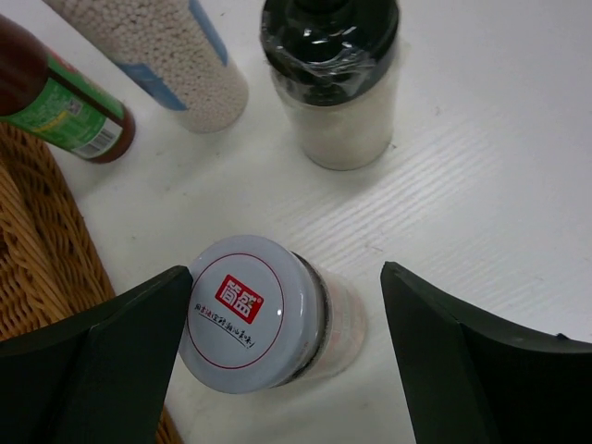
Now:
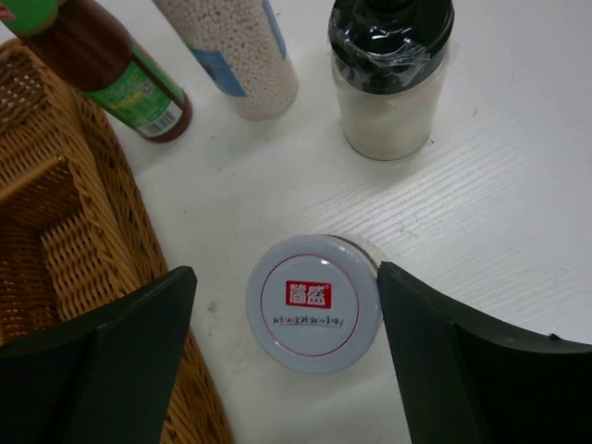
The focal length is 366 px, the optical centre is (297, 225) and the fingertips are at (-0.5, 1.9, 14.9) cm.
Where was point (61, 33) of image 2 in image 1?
out of view
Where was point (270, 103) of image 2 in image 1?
[217, 114]
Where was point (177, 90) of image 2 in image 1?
[114, 105]
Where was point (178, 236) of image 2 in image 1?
[127, 265]
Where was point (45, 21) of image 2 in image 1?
out of view
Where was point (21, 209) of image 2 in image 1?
out of view
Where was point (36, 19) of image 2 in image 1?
out of view
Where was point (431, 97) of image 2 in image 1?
[385, 102]
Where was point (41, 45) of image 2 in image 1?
out of view
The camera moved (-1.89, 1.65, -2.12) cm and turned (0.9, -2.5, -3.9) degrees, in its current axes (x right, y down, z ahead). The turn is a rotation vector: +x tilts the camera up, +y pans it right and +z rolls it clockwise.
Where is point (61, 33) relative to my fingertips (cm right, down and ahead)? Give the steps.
In image 1: out of view, so can't triangulate
Depth ≈ 19.6 cm
Right of the camera ≈ -12.9 cm
Down from the camera ≈ -10.4 cm
From the fingertips = (right, down, depth) - fingertips = (-12.9, -10.4, 19.6) - (-0.5, 1.9, 14.9) = (-12.4, -12.3, 4.7) cm
Would the fingertips close on that exact spot? no
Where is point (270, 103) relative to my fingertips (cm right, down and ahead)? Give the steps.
In image 1: (217, 114)
Lens distortion: small
Corrected for the turn = (217, 114) rotated by (-0.9, 2.5, 3.9) degrees = (241, 117)
Disparity in x = 241 - 270 = -29 px
Pixels from centre = 241 - 297 = -56 px
Depth = (focal length · move right - pixels from centre · move ahead) / disparity = (366 · (-1.89) - (-56) · (-2.12)) / (-29) = (-691.74 - 118.72) / (-29) = -810.46 / (-29) = 27.9 cm
Right of the camera = (x - centre x) · depth / focal length = (270 - 297) · 27.9 / 366 = -2.1 cm
Down from the camera = (y - centre y) · depth / focal length = (103 - 225) · 27.9 / 366 = -9.3 cm
From the fingertips = (right, down, depth) - fingertips = (-2.1, -9.3, 27.9) - (-0.5, 1.9, 14.9) = (-1.6, -11.2, 13.0) cm
Would the fingertips close on that exact spot? no
